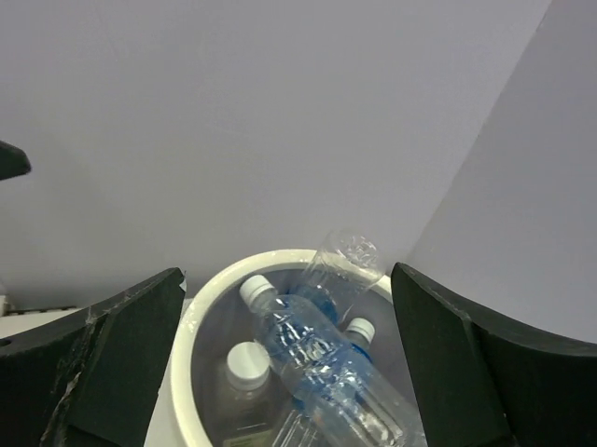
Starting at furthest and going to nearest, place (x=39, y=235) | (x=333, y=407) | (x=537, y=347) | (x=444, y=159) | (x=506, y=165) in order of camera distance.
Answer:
(x=444, y=159), (x=506, y=165), (x=39, y=235), (x=333, y=407), (x=537, y=347)

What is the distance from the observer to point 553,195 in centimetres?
50.9

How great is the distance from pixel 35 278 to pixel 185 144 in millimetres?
315

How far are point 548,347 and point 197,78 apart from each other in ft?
1.474

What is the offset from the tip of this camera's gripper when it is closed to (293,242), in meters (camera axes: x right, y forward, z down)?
(-0.007, 0.520, 0.010)

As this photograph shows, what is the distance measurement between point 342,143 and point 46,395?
20.80 inches

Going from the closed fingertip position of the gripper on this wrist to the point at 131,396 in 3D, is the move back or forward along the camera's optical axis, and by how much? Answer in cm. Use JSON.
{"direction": "back", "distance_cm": 4.5}

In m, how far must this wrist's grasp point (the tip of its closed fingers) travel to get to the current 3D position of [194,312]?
0.186

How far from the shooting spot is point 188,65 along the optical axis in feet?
1.382

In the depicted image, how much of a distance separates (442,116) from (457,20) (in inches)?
5.66

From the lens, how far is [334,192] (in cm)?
62.0

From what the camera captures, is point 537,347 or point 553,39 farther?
point 553,39

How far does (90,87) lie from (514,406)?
1.550ft

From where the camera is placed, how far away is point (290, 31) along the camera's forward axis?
43.1cm

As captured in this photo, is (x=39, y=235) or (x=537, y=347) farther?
(x=39, y=235)

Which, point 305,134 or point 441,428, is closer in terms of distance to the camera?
point 441,428

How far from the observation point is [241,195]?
0.565 metres

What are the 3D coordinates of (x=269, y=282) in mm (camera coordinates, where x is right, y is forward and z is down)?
(-33, 396, 60)

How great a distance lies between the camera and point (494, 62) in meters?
0.547

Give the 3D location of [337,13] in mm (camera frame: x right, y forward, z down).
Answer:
(44, 434, -253)

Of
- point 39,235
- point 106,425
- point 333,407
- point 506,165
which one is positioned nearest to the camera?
point 106,425

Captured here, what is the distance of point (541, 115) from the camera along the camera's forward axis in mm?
523

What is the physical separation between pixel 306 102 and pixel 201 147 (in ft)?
0.502

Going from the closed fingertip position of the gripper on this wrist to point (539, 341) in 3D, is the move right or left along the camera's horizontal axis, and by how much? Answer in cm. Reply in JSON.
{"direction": "right", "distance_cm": 5.2}

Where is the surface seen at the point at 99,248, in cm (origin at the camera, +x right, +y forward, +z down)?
(-30.0, 54.6, 3.3)

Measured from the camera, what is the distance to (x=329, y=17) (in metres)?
0.435

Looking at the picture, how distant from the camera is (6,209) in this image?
0.464 m
